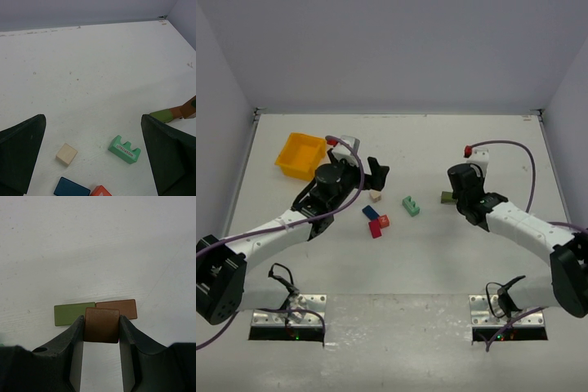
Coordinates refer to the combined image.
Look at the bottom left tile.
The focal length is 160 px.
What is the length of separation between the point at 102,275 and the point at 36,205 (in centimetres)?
16.8

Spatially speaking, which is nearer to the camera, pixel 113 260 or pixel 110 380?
pixel 110 380

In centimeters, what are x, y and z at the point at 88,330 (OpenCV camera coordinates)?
(-0.8, 3.0, 13.3)

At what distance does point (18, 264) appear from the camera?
264 mm

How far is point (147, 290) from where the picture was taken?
0.264 metres

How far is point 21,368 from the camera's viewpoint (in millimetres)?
40

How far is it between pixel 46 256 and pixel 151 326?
206 mm

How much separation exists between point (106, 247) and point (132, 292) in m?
0.087

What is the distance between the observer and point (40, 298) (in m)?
0.258

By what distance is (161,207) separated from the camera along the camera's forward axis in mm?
285

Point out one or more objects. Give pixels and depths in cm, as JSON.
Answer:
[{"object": "table", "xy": [92, 245], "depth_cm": 27.3}, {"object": "flat brown block", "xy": [127, 307], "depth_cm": 23.1}, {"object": "olive block", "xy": [69, 315], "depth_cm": 22.7}]

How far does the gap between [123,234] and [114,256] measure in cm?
4.3

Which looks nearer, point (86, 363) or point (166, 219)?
point (86, 363)

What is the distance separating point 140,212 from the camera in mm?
283

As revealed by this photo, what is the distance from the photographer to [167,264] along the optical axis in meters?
0.271

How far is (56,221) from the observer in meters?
0.277

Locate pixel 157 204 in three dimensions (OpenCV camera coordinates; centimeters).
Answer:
(10.8, -16.3, 28.6)

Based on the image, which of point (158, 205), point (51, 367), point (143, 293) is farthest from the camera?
point (158, 205)
